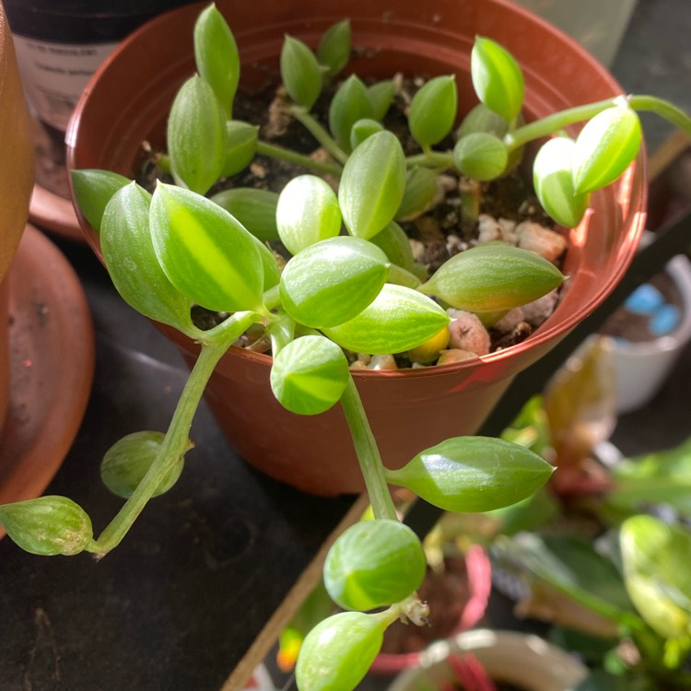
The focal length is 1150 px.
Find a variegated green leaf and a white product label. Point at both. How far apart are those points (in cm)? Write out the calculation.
Variegated green leaf: pixel (205, 251), depth ~ 18.2 cm
White product label: pixel (57, 75), depth ~ 27.6 cm
Offset across the image ~ 6.8 cm
Depth offset = 27.6 - 18.2 = 9.4 cm
Straight-line distance = sqrt(offset across the image**2 + depth offset**2) = sqrt(6.8**2 + 9.4**2) = 11.6 cm
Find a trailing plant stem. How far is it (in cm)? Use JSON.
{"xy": [173, 434], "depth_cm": 19.1}
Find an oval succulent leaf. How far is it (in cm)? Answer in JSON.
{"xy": [473, 474], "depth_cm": 18.4}
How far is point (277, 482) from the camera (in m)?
0.26
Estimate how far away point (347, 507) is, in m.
0.26
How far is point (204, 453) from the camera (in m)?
0.27
